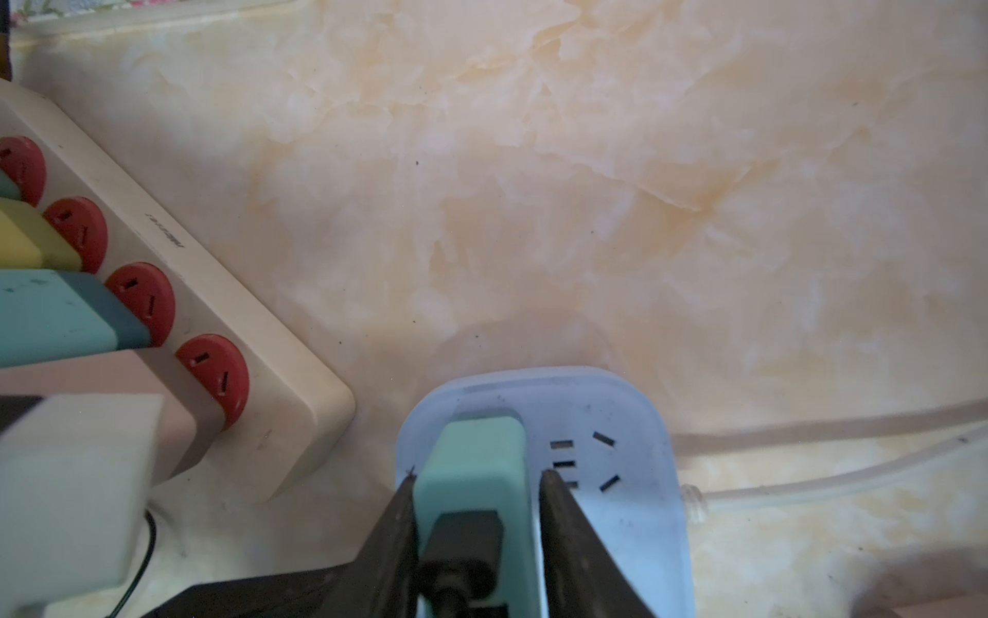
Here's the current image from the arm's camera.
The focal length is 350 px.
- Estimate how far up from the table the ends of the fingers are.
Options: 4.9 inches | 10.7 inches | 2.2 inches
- 2.2 inches
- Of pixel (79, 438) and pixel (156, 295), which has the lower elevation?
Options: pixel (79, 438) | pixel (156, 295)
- pixel (156, 295)
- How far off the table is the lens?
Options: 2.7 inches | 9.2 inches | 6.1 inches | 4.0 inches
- 6.1 inches
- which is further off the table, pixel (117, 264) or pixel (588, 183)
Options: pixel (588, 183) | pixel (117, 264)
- pixel (117, 264)
